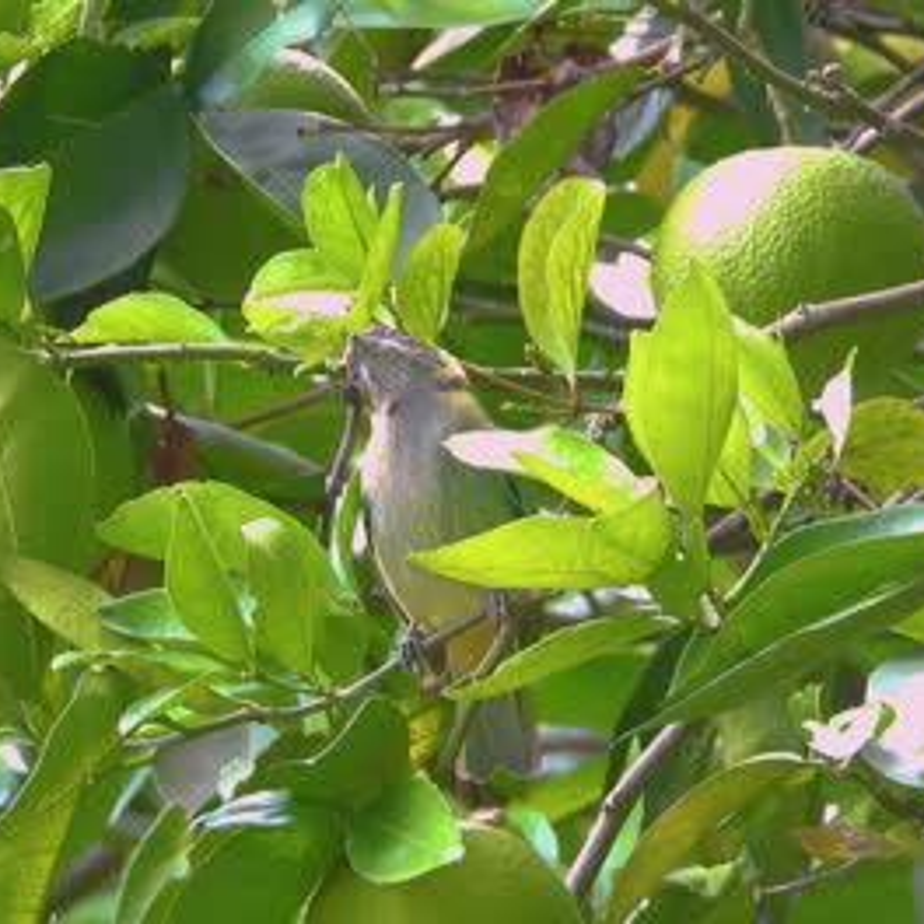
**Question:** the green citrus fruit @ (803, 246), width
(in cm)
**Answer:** Approximately 7.3 cm

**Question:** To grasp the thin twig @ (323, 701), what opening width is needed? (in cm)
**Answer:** Approximately 0.3 cm

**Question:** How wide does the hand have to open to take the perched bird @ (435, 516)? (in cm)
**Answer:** Approximately 4.4 cm

